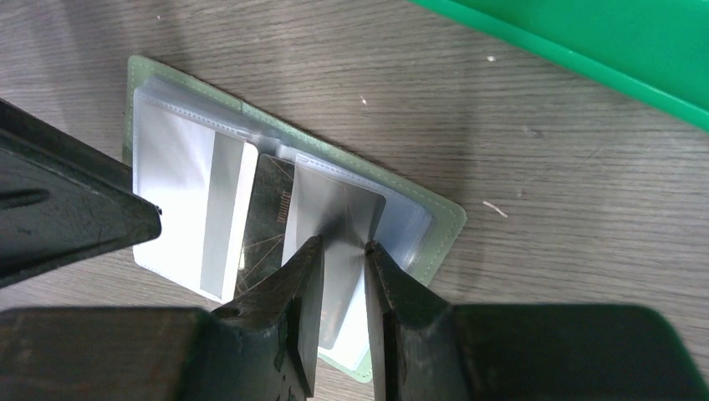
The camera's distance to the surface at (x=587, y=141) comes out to 11.1 centimeters.
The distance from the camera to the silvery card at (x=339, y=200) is 14.6 centimeters.
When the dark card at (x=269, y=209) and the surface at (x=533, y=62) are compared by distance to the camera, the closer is the surface at (x=533, y=62).
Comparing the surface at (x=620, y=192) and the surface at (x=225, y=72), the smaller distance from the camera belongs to the surface at (x=620, y=192).
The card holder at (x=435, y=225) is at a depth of 14.1 centimeters.
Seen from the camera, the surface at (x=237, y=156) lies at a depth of 15.2 centimeters.
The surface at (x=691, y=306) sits 11.7 centimeters from the camera.
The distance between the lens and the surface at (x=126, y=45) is 16.6 centimeters.
